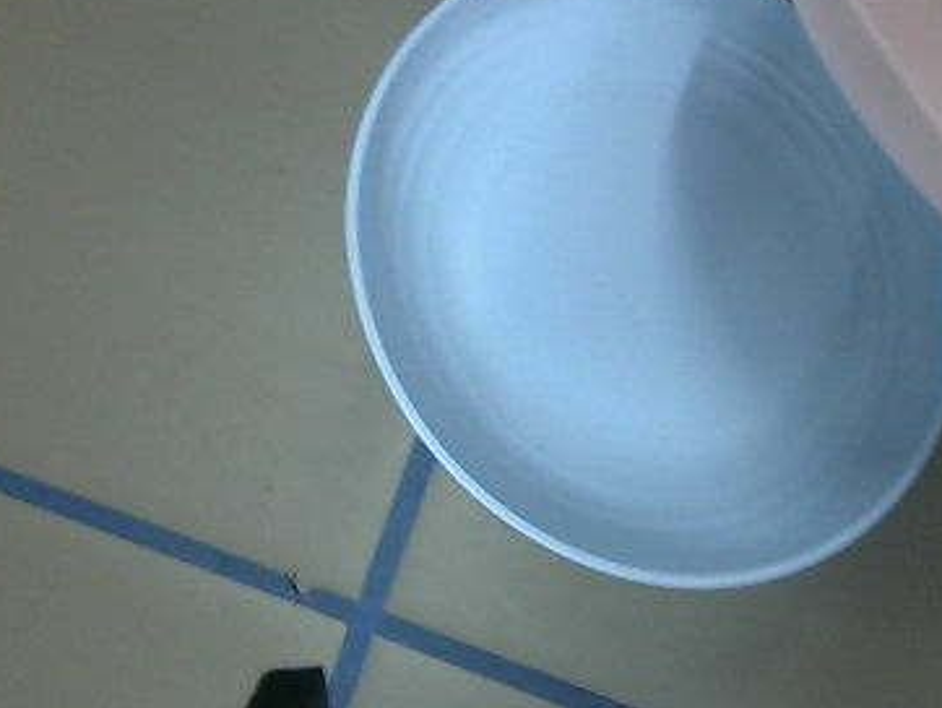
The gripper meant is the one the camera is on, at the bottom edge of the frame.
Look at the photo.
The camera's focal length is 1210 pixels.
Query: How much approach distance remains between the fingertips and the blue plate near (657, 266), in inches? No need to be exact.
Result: 10
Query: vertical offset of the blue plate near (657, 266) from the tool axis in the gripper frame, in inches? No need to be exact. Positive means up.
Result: 1
